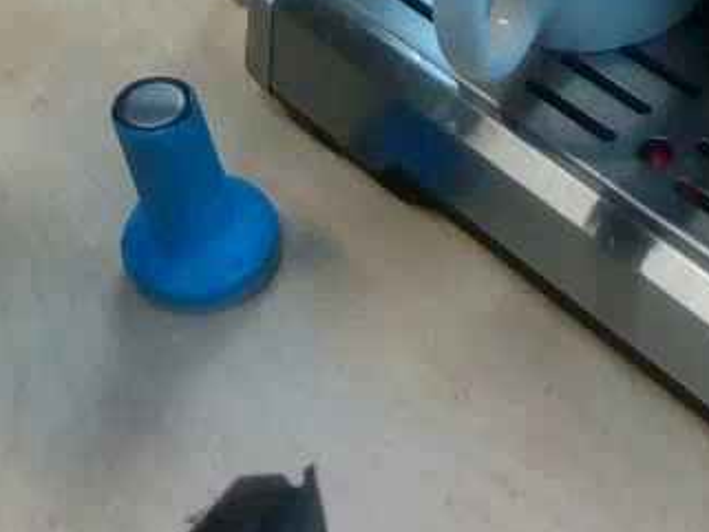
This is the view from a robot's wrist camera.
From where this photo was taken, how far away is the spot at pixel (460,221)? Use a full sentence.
The camera's distance to the spot at pixel (460,221) comes out to 44.9 centimetres.
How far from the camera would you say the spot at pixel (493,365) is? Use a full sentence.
Measured from the camera, the spot at pixel (493,365) is 41.2 centimetres away.
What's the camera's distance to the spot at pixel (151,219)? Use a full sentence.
The picture puts the spot at pixel (151,219) at a depth of 43.0 centimetres.
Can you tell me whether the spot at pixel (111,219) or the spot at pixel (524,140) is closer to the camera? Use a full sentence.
Between the spot at pixel (111,219) and the spot at pixel (524,140), the one closer to the camera is the spot at pixel (524,140).
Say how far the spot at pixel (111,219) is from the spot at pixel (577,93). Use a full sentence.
Between the spot at pixel (111,219) and the spot at pixel (577,93), the distance is 16.8 centimetres.
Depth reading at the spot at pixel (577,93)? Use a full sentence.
Measured from the camera, the spot at pixel (577,93) is 40.1 centimetres away.
